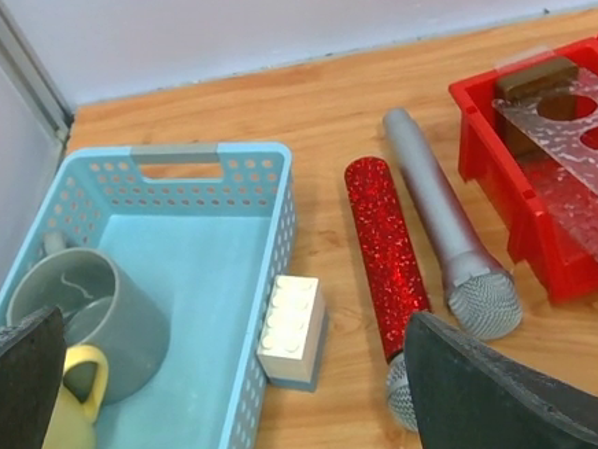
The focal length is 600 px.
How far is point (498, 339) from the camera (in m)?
0.42
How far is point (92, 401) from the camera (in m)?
0.43
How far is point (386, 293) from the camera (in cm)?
42.4
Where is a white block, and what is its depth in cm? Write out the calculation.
Location: (292, 324)
Edges: (284, 386), (300, 276)
Span in the image = √((300 − 284)² + (386 − 276)²) = 111 px
Actual span ≈ 8.0 cm
Depth = focal length × actual span / span in the image = 600 × 8.0 / 111 = 43.2 cm
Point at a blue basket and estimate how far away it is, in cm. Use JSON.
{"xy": [251, 372], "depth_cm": 40.0}
